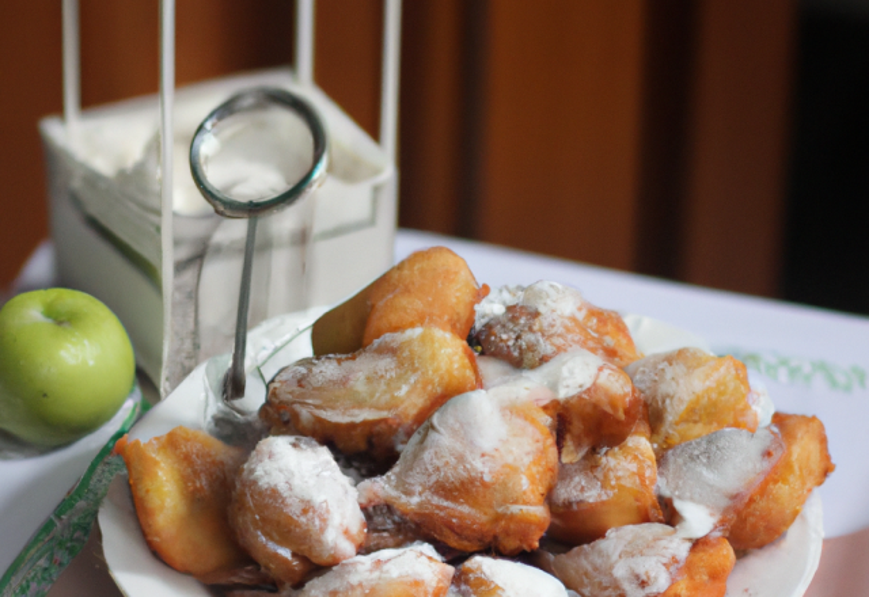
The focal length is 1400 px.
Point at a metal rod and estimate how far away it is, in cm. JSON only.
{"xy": [241, 320], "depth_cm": 60.0}
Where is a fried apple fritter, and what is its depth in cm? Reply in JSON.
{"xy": [371, 390], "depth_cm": 54.2}
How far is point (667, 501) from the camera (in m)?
0.538
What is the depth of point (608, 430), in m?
0.535
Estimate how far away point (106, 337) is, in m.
0.688
